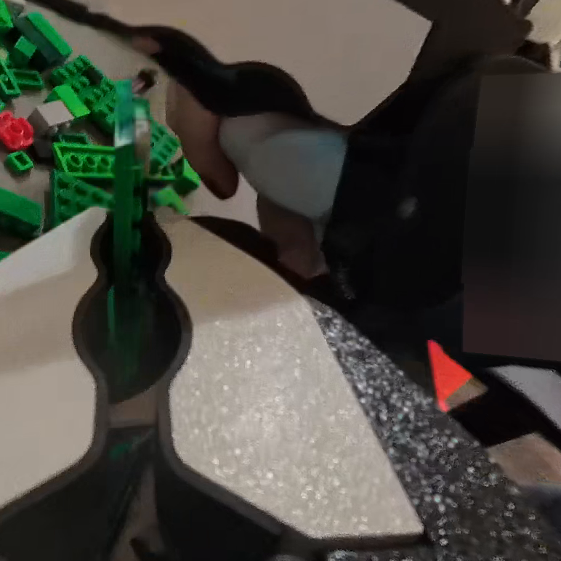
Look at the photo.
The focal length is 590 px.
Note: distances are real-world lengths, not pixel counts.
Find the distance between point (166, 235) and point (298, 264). 0.080 meters
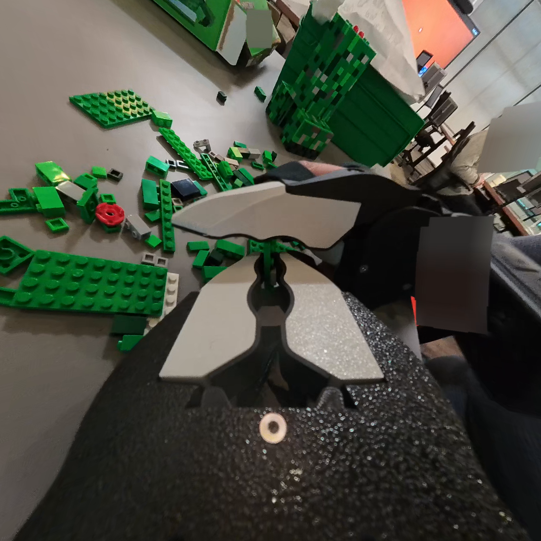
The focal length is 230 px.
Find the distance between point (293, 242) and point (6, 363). 0.211 meters
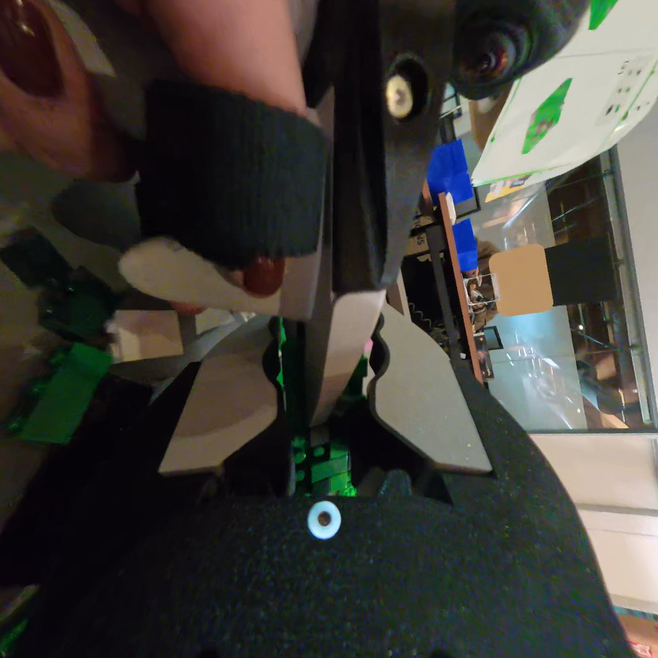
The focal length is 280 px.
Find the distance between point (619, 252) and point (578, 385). 1.493 meters
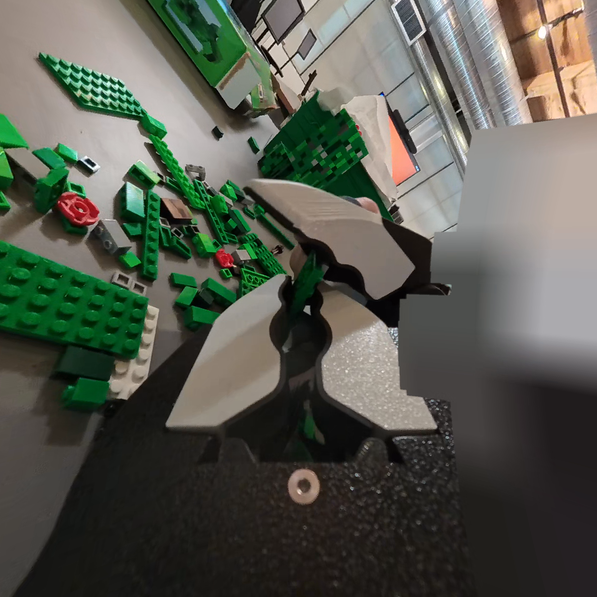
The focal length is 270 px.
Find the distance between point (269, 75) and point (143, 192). 0.541 meters
